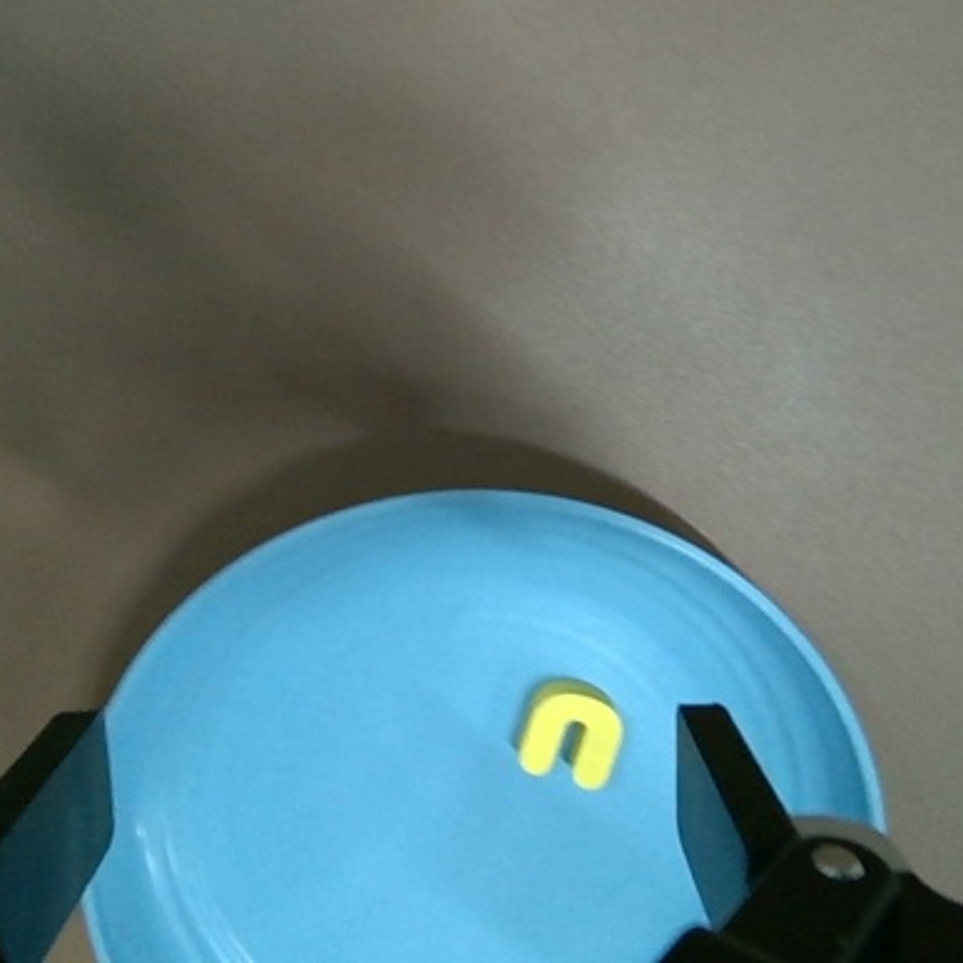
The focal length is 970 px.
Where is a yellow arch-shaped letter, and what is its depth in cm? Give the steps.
Pixel: (566, 702)
Edges: (525, 718), (618, 746)
Size in the image = √((618 - 525)² + (746 - 718)²) = 97 px
True size ≈ 2.5 cm
Depth = focal length · true size / size in the image = 970 · 2.5 / 97 = 25.0 cm
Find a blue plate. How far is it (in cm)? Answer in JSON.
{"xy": [329, 800], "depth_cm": 25.0}
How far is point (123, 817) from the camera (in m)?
0.241
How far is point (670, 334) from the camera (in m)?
0.235
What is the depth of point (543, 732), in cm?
24.1
